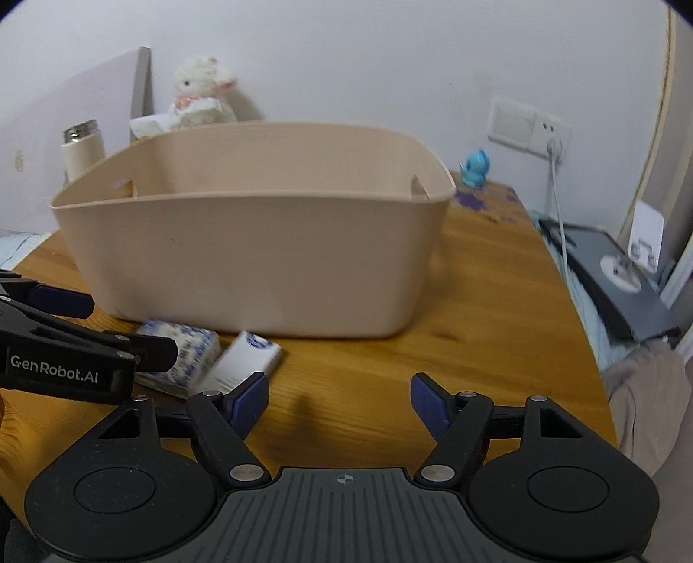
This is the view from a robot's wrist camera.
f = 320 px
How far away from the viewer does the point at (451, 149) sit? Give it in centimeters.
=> 56.8 centimeters.
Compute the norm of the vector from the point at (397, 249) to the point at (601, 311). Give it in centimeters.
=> 43.3 centimeters.
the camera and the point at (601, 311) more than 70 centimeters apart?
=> No.
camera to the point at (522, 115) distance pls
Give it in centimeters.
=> 47.8 centimeters.
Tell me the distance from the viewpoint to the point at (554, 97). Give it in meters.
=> 0.433 meters.
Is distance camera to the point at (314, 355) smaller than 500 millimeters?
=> Yes.
